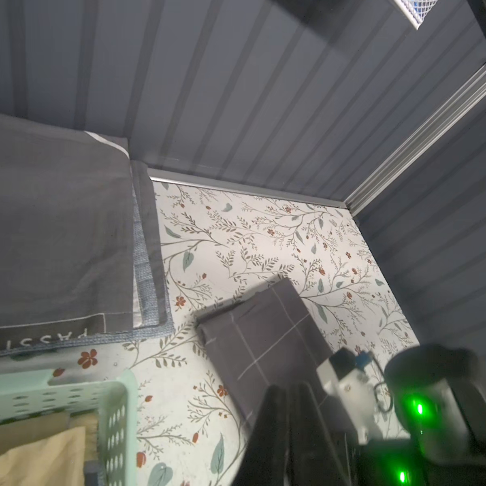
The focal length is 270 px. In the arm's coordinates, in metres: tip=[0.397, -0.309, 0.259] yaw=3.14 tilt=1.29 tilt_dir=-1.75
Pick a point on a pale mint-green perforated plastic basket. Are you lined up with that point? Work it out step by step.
Pale mint-green perforated plastic basket: pixel (10, 389)
Spot straight below the gripper: (140, 475)
Offset right in the image ≈ -0.104 m
Offset up in the image ≈ 0.027 m
Image right, in the arm's axes = (cos(yaw), sin(yaw)) = (cos(3.14), sin(3.14)) = (-1.000, 0.002)
Image up, in the arm's axes = (-sin(yaw), cos(yaw)) = (-0.002, -1.000)
Move = offset right · image right + offset up · image up = -0.104 · (-1.000, 0.002) + 0.027 · (-0.002, -1.000) = (0.104, -0.027) m
New position = tip + move = (0.397, -0.309) + (0.104, -0.027) = (0.501, -0.336) m
Distance to move = √(0.104² + (-0.027)²) = 0.107 m
Lined up (within 0.02 m)? 0.107 ≥ 0.02, so no
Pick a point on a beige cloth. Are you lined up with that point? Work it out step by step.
Beige cloth: pixel (45, 463)
Spot straight below the gripper: (140, 475)
Offset right in the image ≈ -0.070 m
Offset up in the image ≈ -0.002 m
Image right, in the arm's axes = (cos(yaw), sin(yaw)) = (cos(3.14), sin(3.14)) = (-1.000, 0.002)
Image up, in the arm's axes = (-sin(yaw), cos(yaw)) = (-0.002, -1.000)
Move = offset right · image right + offset up · image up = -0.070 · (-1.000, 0.002) + (-0.002) · (-0.002, -1.000) = (0.070, 0.002) m
New position = tip + move = (0.397, -0.309) + (0.070, 0.002) = (0.467, -0.307) m
Distance to move = √(0.070² + 0.002²) = 0.070 m
Lined up (within 0.02 m)? 0.070 ≥ 0.02, so no
